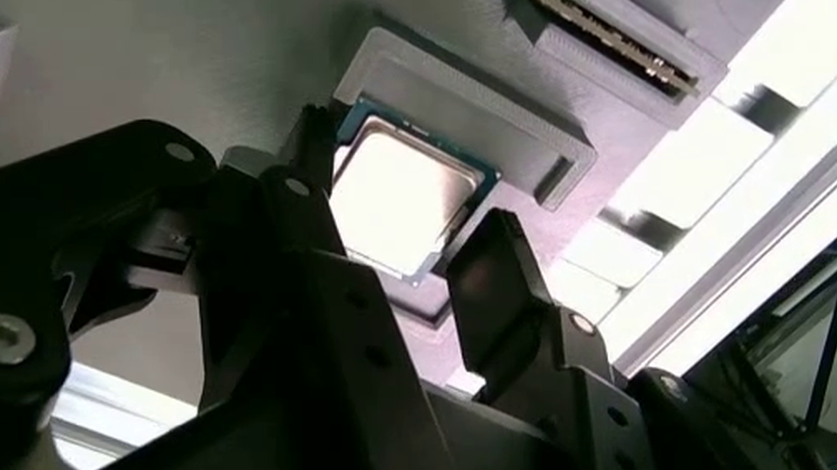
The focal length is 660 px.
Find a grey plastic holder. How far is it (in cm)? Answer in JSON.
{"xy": [401, 72], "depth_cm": 13.6}
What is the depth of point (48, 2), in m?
0.140
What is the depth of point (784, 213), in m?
0.172
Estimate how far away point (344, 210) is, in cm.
15.1
